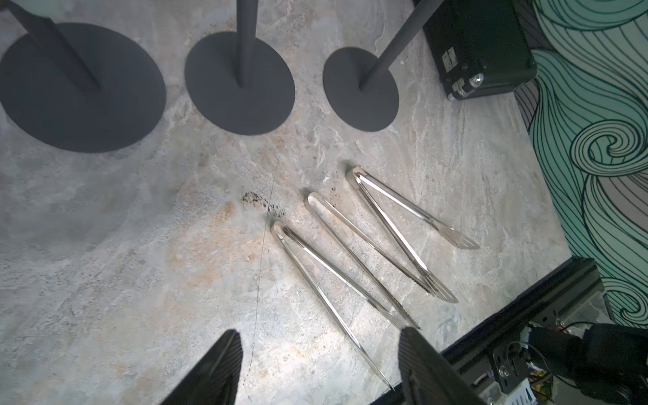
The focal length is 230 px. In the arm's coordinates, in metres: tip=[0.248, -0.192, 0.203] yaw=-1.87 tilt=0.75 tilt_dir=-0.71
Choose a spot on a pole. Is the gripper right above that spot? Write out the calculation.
Pole: pixel (401, 35)
Where the gripper would land: (263, 283)
Gap right in the picture: about 0.150 m
Gap up in the picture: about 0.292 m
Picture right, in the arm's axes = (cos(yaw), sin(yaw)) = (cos(-1.87), sin(-1.87)) = (-0.295, -0.956)
Picture up, in the arm's axes = (-sin(yaw), cos(yaw)) = (0.956, -0.295)
Move = gap right * picture right + gap up * picture up = 0.150 * (-0.295, -0.956) + 0.292 * (0.956, -0.295) = (0.235, -0.230) m
Target = tip + move = (0.248, -0.192) + (0.235, -0.230) = (0.483, -0.422) m
Length of the move = sqrt(0.235^2 + (-0.230)^2) = 0.329 m
Lined up (within 0.02 m)? 0.329 >= 0.02, so no
